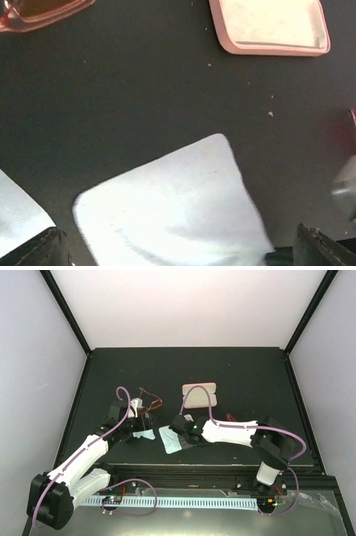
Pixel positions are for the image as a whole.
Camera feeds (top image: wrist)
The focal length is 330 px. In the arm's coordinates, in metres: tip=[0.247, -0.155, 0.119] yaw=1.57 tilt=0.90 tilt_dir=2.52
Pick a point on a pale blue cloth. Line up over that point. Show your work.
Pale blue cloth: at (172, 238)
Going straight down, the gripper lands at: (67, 230)
Offset right in the image: about 0.072 m
Offset up in the image: about -0.006 m
Image right, in the arm's axes = (cos(yaw), sin(yaw)) = (cos(1.57), sin(1.57)) = (0.001, 1.000)
Image up, in the arm's axes = (-sin(yaw), cos(yaw)) = (-1.000, 0.001)
Move = offset right * image right + offset up * image up = 0.072 * (0.001, 1.000) + (-0.006) * (-1.000, 0.001) = (0.006, 0.072) m
New position = tip + move = (0.247, -0.155) + (0.006, 0.072) = (0.253, -0.083) m
Distance to move = sqrt(0.006^2 + 0.072^2) = 0.072 m
Lined up already (within 0.02 m)? 0.072 >= 0.02, so no
